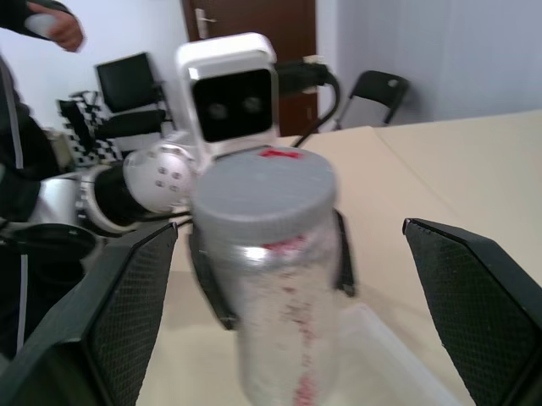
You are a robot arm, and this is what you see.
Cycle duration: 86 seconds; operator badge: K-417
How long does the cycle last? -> The cycle lasts 86 seconds.
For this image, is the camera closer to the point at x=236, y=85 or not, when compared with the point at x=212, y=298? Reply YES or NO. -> NO
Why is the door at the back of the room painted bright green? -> It isn't green; it's dark brown.
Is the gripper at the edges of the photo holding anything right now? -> No, its jaws are open and don't appear to be touching anything.
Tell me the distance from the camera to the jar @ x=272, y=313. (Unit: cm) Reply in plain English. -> That's 12cm.
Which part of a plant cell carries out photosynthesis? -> The chloroplast.
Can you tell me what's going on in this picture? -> A cylindrical container with a grey lid stands on a pale table in front of a white robot arm, with chairs and a door in the background.
